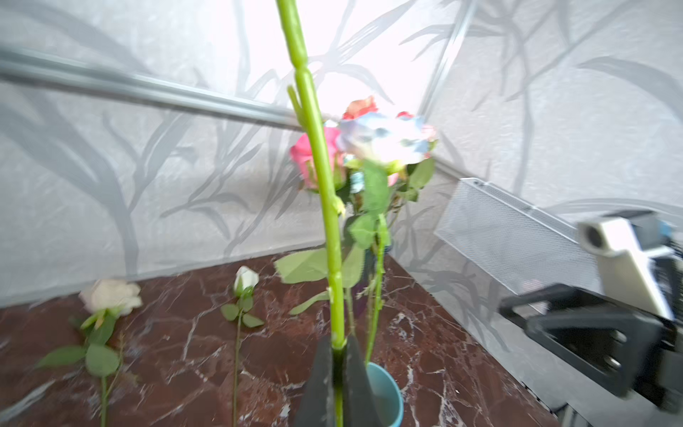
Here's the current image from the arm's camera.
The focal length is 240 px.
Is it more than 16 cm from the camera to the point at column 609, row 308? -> yes
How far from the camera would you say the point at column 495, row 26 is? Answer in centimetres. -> The camera is 68.4 cm from the point at column 495, row 26.
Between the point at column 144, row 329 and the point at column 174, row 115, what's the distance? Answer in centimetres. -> ~38.6 cm
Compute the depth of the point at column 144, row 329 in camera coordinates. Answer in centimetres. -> Depth: 45.6 cm.
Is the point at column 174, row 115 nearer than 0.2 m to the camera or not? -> no
